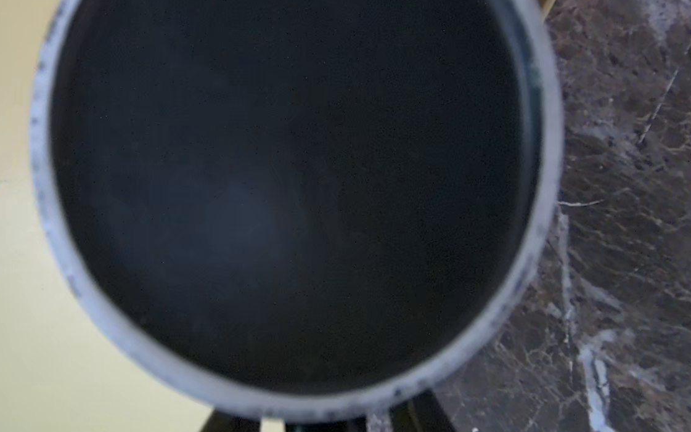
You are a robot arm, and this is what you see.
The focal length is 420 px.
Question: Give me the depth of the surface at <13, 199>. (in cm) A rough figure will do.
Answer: 15

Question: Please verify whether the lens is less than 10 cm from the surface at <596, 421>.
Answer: no

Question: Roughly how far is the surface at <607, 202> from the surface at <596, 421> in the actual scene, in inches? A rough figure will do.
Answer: 3

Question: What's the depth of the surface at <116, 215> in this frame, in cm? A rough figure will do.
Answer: 6

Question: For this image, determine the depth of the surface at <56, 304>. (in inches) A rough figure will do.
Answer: 6

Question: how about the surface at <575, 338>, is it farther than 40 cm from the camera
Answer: no

